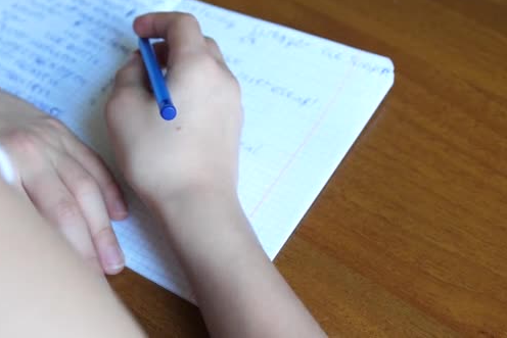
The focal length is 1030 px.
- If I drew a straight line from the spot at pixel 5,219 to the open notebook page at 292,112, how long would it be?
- about 26.9 cm
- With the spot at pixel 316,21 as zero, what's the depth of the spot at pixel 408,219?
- about -10.4 cm
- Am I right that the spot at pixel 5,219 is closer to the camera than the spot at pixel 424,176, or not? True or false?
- true
